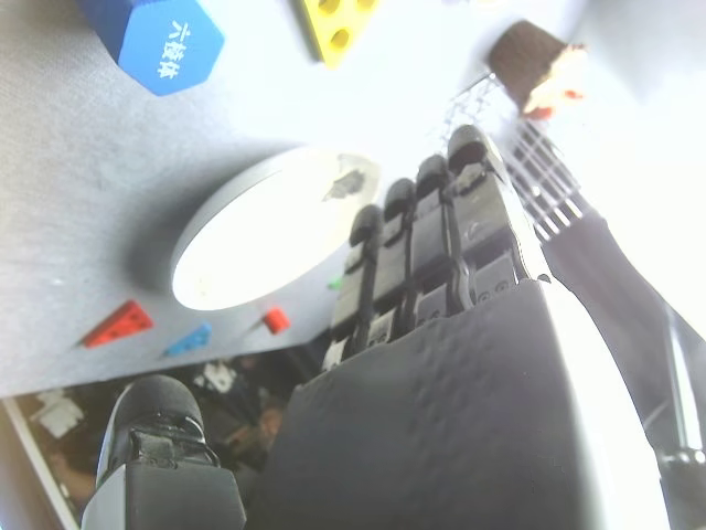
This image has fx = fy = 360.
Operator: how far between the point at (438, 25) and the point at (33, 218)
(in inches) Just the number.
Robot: 10.2
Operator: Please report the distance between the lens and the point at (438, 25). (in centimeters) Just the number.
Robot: 24.3
